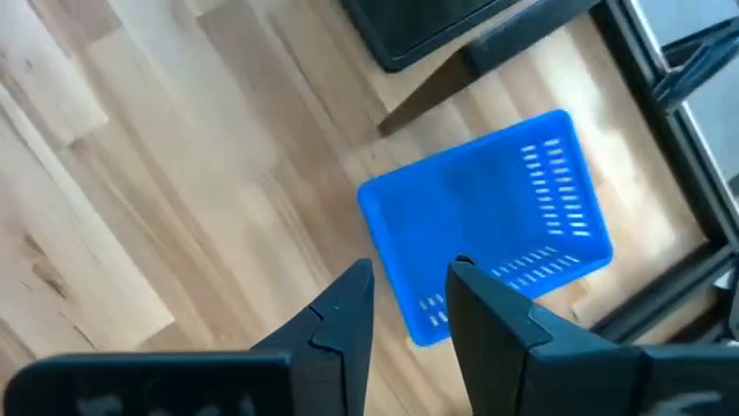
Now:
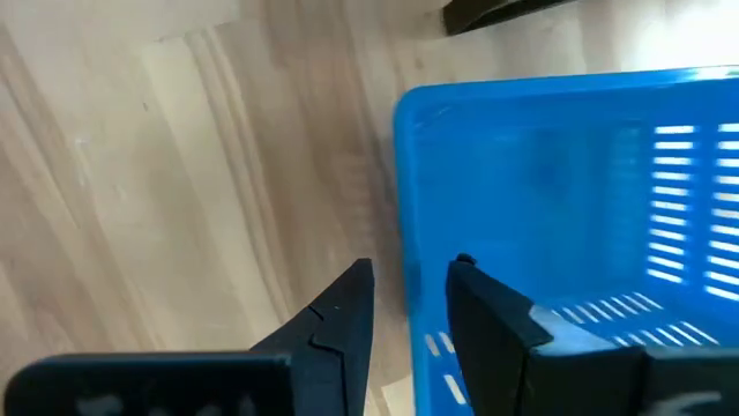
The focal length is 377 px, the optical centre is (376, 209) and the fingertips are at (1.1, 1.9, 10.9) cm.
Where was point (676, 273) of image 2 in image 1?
[557, 228]
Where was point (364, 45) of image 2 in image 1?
[343, 157]
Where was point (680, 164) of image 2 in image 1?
[541, 169]
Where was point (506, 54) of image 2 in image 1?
[421, 139]
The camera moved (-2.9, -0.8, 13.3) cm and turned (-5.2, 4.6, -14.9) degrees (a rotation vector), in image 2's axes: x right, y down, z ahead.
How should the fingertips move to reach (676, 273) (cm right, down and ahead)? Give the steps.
Match in image 1: (557, 228)
Lens distortion: small
Without the rotation = (557, 228) rotated by (5.2, -4.6, 14.9) degrees = (514, 234)
Parallax in x = 514 − 676 = -162 px
Pixels from centre = 514 − 376 = 138 px
Depth = (focal length × move right − pixels from centre × move ahead) / parallax = (377 × (-2.9) − 138 × 13.3) / (-162) = (-1093.3 − 1835.4) / (-162) = -2928.7 / (-162) = 18.1 cm
Right of the camera ≈ 14.6 cm
Down from the camera ≈ 3.1 cm
Offset = (right, down, depth) − fingertips = (14.6, 3.1, 18.1) − (1.1, 1.9, 10.9) = (13.5, 1.2, 7.2) cm
Between the fingers? no
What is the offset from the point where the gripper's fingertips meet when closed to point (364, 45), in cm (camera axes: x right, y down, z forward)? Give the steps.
Match in image 1: (343, 157)
Lens distortion: small
Without the rotation = (343, 157) rotated by (5.2, -4.6, 14.9) degrees = (331, 110)
Parallax in y = 110 − 45 = 65 px
Pixels from centre = 110 − 209 = -99 px
Depth = (focal length × move down − pixels from centre × move ahead) / parallax = (377 × (-0.8) − (-99) × 13.3) / 65 = (-301.6 − (-1316.7)) / 65 = 1015.1 / 65 = 15.6 cm
Right of the camera = (x − centre x) × depth / focal length = (364 − 376) × 15.6 / 377 = -0.5 cm
Down from the camera = (y − centre y) × depth / focal length = (45 − 209) × 15.6 / 377 = -6.8 cm
Offset = (right, down, depth) − fingertips = (-0.5, -6.8, 15.6) − (1.1, 1.9, 10.9) = (-1.6, -8.7, 4.7) cm
Between the fingers? no
